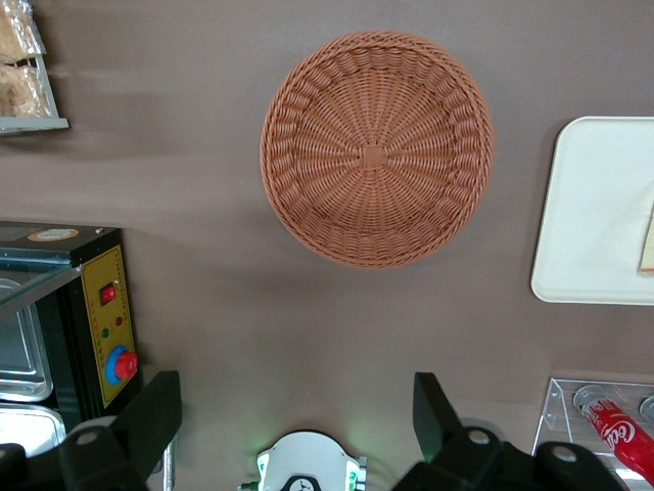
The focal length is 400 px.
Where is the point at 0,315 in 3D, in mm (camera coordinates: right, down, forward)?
(-329, 65, 394)

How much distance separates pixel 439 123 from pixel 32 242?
563 mm

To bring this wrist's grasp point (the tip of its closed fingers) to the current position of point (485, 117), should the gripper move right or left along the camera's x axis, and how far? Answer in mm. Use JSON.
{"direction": "right", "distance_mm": 199}

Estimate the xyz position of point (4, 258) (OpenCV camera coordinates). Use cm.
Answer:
(-41.3, 0.9, 50.0)

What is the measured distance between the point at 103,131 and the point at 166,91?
0.11 metres

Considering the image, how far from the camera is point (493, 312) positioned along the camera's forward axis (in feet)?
2.03

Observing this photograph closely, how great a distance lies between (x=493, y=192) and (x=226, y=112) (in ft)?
1.28

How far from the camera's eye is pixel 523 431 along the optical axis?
26.96 inches

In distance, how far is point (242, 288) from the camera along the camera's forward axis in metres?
0.63

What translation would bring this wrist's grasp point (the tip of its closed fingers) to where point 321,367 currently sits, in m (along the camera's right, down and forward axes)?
(-0.002, 0.145, 0.507)

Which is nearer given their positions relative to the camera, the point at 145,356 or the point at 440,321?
the point at 440,321

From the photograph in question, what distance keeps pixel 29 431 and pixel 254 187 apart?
1.586ft

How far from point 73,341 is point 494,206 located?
2.001 feet

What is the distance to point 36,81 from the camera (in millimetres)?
524

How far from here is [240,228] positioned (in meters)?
0.60

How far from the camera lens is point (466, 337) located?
2.084ft

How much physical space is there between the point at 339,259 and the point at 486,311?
256 mm

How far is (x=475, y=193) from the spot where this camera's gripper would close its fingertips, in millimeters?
418

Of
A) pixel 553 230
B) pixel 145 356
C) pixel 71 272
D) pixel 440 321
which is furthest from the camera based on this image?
pixel 145 356

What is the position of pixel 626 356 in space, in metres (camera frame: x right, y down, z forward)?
(0.473, 0.168, 0.627)

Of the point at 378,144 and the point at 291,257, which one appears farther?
the point at 291,257

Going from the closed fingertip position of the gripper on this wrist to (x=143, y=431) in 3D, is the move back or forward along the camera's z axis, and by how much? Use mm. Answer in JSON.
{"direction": "back", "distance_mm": 45}

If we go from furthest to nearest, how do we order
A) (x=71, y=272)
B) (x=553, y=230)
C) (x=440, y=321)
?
1. (x=440, y=321)
2. (x=553, y=230)
3. (x=71, y=272)

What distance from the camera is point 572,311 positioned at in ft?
2.00

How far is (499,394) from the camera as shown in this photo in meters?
0.66

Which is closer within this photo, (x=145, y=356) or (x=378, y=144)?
(x=378, y=144)

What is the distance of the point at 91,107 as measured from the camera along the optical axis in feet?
1.84
